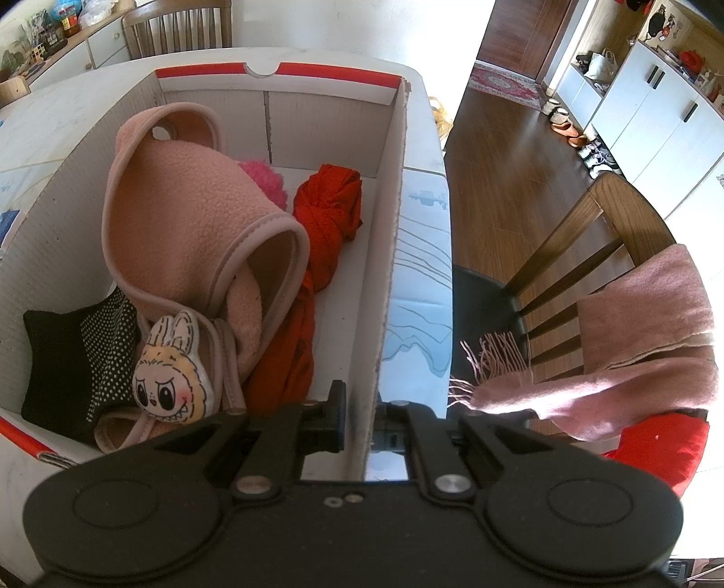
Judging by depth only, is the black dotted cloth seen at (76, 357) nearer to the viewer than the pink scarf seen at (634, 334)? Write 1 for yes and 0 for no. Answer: 1
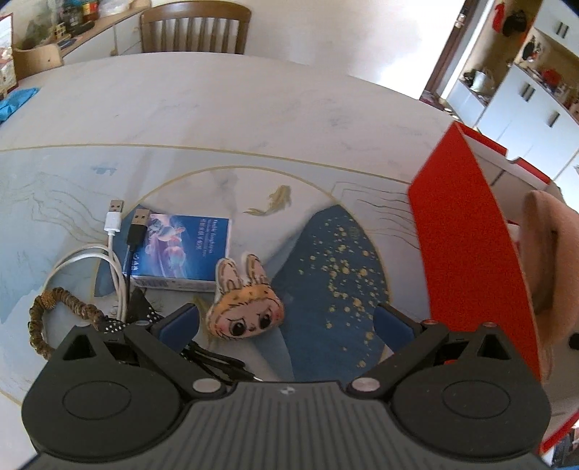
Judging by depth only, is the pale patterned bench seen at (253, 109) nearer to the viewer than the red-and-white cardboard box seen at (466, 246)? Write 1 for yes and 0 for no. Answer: 0
